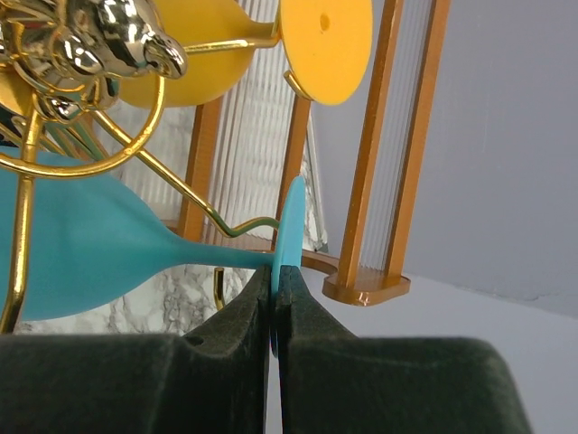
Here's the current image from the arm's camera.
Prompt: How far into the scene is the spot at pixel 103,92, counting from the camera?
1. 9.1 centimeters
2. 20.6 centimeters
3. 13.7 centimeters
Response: 1.

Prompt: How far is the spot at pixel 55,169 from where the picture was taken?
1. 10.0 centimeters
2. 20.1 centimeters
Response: 1.

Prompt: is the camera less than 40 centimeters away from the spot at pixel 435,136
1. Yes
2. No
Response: 2.

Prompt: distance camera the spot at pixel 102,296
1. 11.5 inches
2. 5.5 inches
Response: 2.

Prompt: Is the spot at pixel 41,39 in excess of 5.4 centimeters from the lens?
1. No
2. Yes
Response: 2.

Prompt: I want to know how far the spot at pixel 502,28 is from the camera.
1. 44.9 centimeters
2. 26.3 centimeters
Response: 1.

